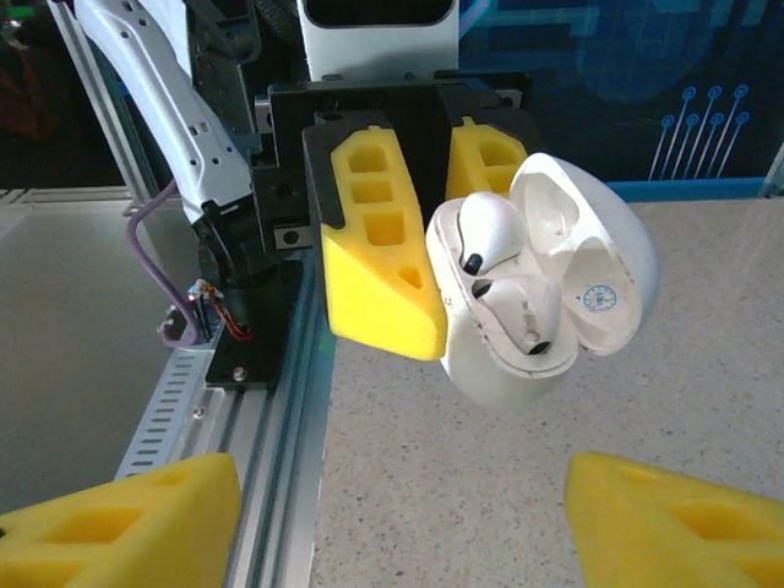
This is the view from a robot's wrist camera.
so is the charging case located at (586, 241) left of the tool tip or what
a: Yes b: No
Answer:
b
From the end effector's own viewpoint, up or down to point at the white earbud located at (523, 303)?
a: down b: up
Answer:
b
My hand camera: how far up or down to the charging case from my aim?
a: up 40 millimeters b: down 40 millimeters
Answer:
a
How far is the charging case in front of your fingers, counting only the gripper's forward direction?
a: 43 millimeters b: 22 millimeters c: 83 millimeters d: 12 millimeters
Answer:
b
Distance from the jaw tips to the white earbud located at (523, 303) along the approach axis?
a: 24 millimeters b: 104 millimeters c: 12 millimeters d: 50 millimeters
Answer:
c
